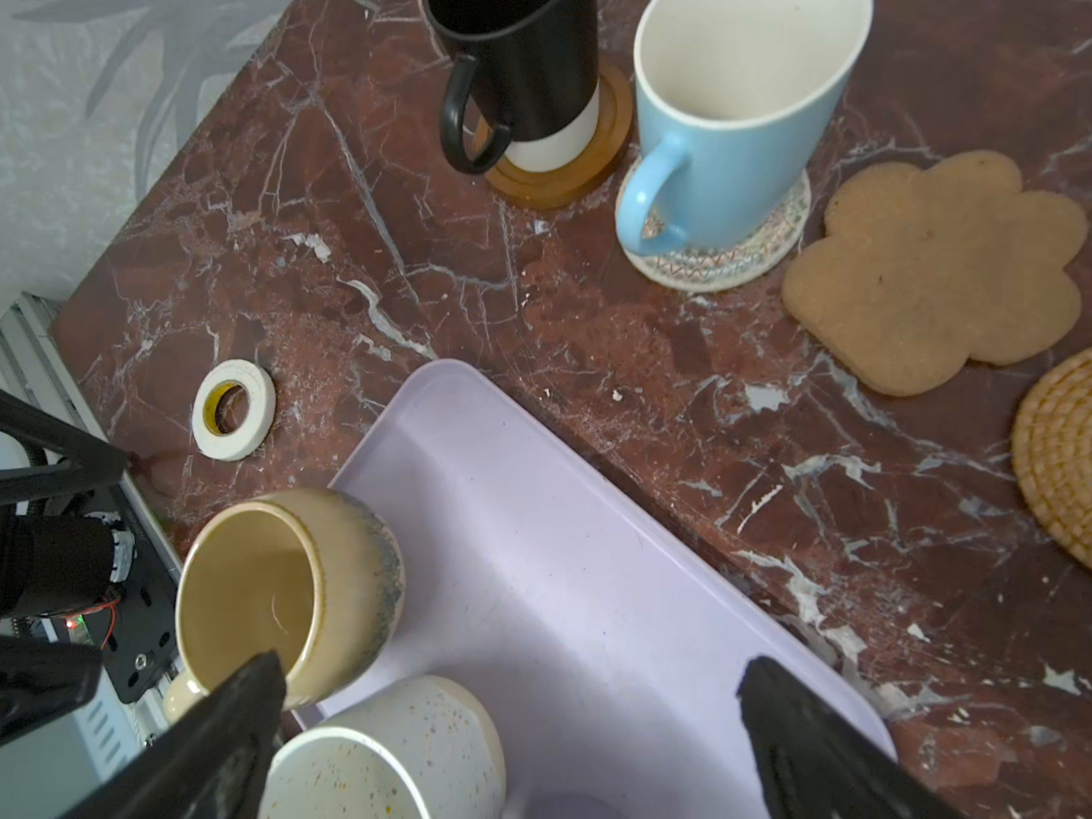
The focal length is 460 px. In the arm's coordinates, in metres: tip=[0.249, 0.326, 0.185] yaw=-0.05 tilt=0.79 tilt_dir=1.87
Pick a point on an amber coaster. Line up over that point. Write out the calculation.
Amber coaster: at (551, 189)
Going straight down, the gripper lands at: (601, 595)
Offset right in the image: about -0.017 m
Offset up in the image: about 0.237 m
Image right, in the arm's axes = (cos(yaw), sin(yaw)) = (cos(-0.05), sin(-0.05)) = (0.999, -0.050)
Image up, in the arm's axes = (-sin(yaw), cos(yaw)) = (0.050, 0.999)
Move = offset right * image right + offset up * image up = -0.017 * (0.999, -0.050) + 0.237 * (0.050, 0.999) = (-0.005, 0.238) m
New position = tip + move = (0.249, 0.326) + (-0.005, 0.238) = (0.244, 0.564) m
Distance to move = sqrt((-0.005)^2 + 0.238^2) = 0.238 m
Lined up before the move (within 0.02 m)? 0.238 >= 0.02, so no
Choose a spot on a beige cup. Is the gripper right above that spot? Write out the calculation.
Beige cup: at (292, 578)
Going straight down, the gripper lands at: (601, 595)
Offset right in the image: about -0.177 m
Offset up in the image: about 0.008 m
Image right, in the arm's axes = (cos(yaw), sin(yaw)) = (cos(-0.05), sin(-0.05)) = (0.999, -0.050)
Image up, in the arm's axes = (-sin(yaw), cos(yaw)) = (0.050, 0.999)
Move = offset right * image right + offset up * image up = -0.177 * (0.999, -0.050) + 0.008 * (0.050, 0.999) = (-0.176, 0.017) m
New position = tip + move = (0.249, 0.326) + (-0.176, 0.017) = (0.073, 0.343) m
Distance to move = sqrt((-0.176)^2 + 0.017^2) = 0.177 m
Lined up (within 0.02 m)? 0.177 >= 0.02, so no
